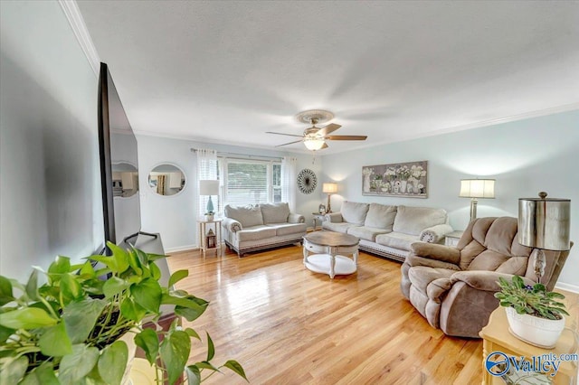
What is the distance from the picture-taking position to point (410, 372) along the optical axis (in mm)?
1566

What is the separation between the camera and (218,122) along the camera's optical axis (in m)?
3.32

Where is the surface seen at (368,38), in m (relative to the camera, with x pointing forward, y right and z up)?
(1.46, 0.52, 1.02)

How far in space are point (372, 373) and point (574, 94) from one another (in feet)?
11.3

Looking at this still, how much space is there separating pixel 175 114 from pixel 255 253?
8.91 ft

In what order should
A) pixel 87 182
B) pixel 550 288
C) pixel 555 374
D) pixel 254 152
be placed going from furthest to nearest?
pixel 254 152, pixel 550 288, pixel 87 182, pixel 555 374

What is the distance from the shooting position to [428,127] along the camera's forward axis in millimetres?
3617

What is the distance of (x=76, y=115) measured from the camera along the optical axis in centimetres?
120

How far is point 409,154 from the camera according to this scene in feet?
14.1

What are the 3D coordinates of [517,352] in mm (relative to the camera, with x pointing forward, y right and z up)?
(1040, 1076, -755)

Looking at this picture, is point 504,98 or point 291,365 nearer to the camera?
point 291,365

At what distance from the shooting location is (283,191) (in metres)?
5.64

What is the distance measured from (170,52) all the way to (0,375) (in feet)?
6.27

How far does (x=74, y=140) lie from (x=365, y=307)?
109 inches

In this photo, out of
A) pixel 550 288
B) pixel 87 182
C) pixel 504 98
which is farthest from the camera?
pixel 504 98

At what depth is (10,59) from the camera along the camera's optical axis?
2.14 feet

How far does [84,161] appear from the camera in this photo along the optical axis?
1294 millimetres

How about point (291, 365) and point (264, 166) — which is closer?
point (291, 365)

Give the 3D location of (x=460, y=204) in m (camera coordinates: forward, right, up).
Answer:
(3.63, 2.83, -0.20)

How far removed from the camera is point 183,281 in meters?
3.01

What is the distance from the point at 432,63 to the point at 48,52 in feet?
7.70

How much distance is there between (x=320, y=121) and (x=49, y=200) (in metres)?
2.79

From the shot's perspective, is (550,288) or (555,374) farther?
(550,288)
